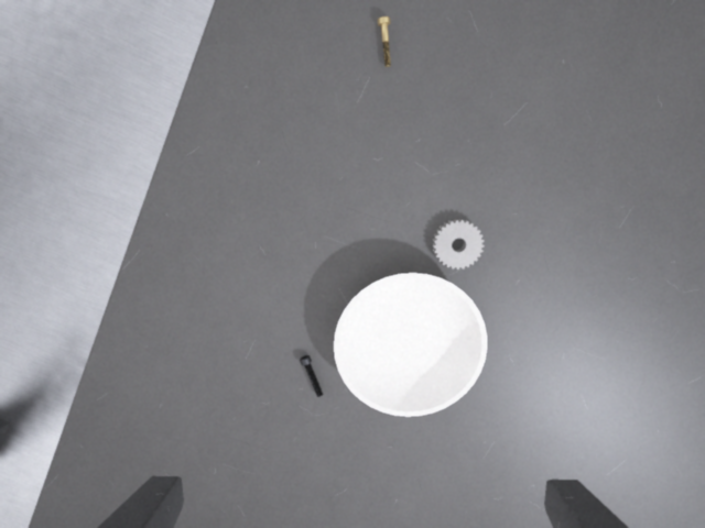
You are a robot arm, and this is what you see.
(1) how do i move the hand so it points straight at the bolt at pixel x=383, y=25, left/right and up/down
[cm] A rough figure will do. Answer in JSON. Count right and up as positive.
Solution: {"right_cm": 1, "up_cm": 14}
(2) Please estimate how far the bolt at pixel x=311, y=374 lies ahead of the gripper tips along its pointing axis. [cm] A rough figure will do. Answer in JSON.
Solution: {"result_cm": 21}
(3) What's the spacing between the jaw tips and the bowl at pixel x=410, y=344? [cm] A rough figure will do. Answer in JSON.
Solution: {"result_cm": 22}
